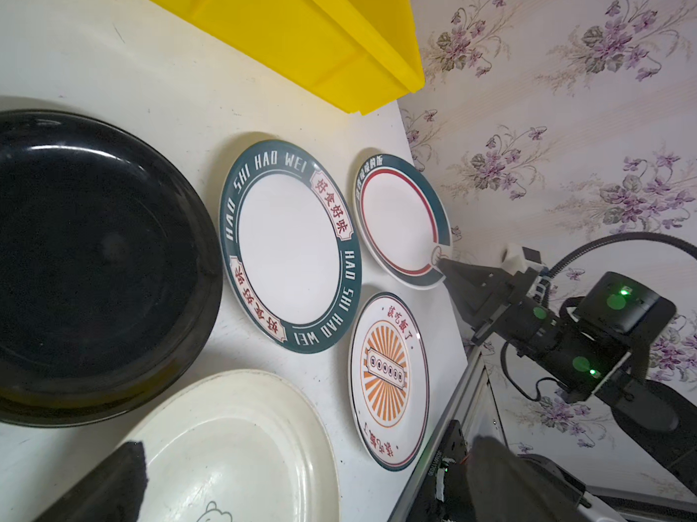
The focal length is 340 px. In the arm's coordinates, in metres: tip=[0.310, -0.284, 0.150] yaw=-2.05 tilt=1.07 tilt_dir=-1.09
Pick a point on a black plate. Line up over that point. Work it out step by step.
Black plate: pixel (41, 267)
Spot straight below the gripper: (141, 431)
Offset right in the picture ≈ -0.053 m
Offset up in the picture ≈ 0.073 m
Picture right, in the arm's axes = (cos(yaw), sin(yaw)) = (cos(-2.05), sin(-2.05)) = (-0.461, -0.887)
Picture up, in the arm's axes = (-sin(yaw), cos(yaw)) = (0.887, -0.461)
Move = offset right × picture right + offset up × picture up = -0.053 × (-0.461, -0.887) + 0.073 × (0.887, -0.461) = (0.089, 0.013) m
Target = tip + move = (0.310, -0.284) + (0.089, 0.013) = (0.399, -0.271) m
Length of the move = √(0.089² + 0.013²) = 0.090 m
Lined up before moving (within 0.02 m)? 0.090 ≥ 0.02, so no
